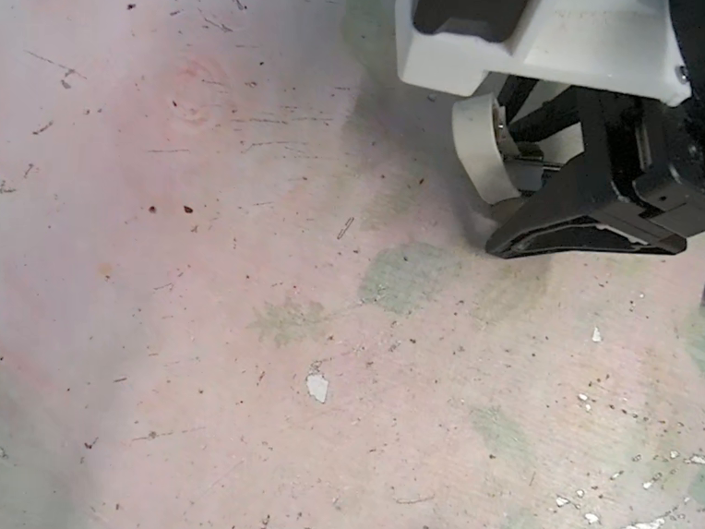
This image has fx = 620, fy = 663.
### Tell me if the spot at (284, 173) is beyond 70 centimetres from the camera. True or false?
False.

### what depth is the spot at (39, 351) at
Around 27.2 centimetres.

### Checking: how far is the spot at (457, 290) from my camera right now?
Around 29.7 centimetres.

